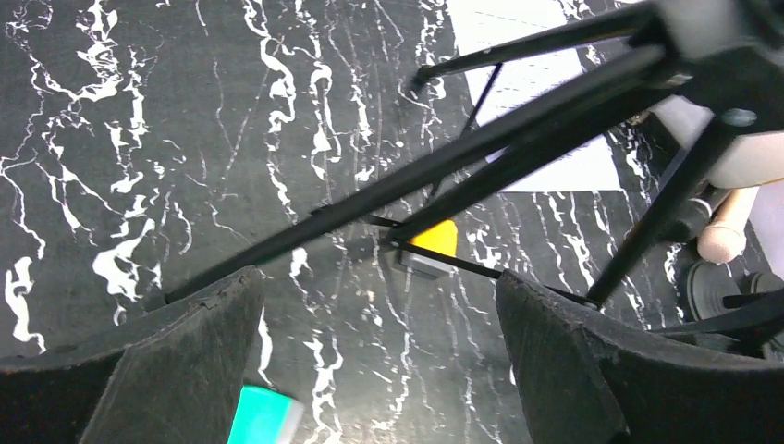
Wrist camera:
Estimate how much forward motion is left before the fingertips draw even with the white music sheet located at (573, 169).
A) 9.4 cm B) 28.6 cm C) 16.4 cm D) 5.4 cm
B
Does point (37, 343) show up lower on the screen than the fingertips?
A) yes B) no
A
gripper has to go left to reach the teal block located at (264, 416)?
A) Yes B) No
A
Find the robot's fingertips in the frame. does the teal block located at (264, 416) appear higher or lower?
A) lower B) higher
A
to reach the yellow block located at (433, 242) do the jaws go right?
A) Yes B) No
A
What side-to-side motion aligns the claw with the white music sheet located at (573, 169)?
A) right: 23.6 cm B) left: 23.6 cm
A
